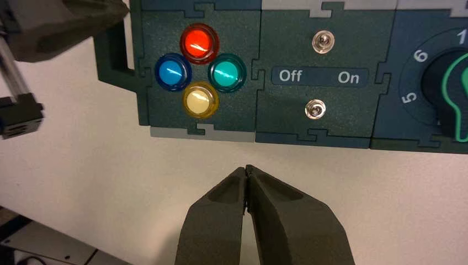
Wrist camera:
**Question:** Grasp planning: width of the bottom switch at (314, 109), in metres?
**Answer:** 0.017 m

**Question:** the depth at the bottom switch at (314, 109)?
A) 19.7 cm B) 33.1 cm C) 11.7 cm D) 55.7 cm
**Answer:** A)

